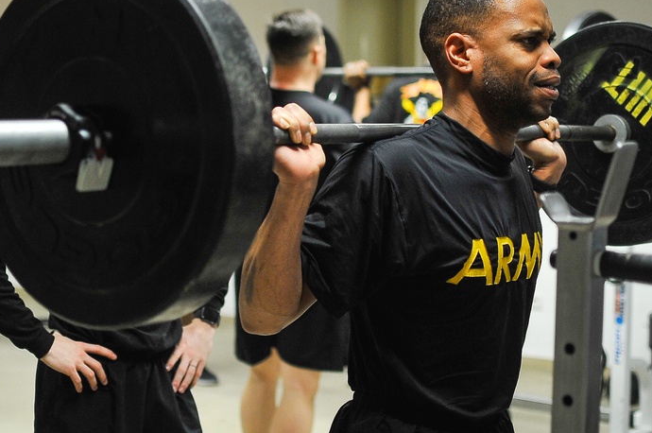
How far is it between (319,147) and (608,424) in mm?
3623

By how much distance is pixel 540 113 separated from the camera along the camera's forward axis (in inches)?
66.0

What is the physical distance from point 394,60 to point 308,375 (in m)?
5.68

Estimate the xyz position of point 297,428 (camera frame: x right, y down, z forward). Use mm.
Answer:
(-95, 698, 3351)

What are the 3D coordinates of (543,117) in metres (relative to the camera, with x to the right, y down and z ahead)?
(0.36, -0.16, 1.70)

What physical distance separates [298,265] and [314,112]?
192 cm

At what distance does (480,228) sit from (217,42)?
68 centimetres

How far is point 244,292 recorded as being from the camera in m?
1.56

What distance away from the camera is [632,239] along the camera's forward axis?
2.24 m

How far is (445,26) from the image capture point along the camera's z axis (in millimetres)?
1709

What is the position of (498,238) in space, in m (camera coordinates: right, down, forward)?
(0.28, 0.04, 1.64)

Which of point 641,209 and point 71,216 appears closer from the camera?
point 71,216

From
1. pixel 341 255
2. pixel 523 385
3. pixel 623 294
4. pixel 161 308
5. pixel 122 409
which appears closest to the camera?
pixel 161 308

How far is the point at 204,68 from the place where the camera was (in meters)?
1.10

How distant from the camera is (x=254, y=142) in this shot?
1123mm

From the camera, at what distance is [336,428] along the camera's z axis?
171 centimetres

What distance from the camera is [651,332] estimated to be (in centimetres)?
496

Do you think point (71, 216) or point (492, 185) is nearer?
point (71, 216)

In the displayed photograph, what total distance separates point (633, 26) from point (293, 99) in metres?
1.39

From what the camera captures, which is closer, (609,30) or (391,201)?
(391,201)

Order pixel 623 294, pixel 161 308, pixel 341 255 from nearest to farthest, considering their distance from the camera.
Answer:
pixel 161 308 → pixel 341 255 → pixel 623 294

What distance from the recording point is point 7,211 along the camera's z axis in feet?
4.20

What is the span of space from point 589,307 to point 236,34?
2.50 feet
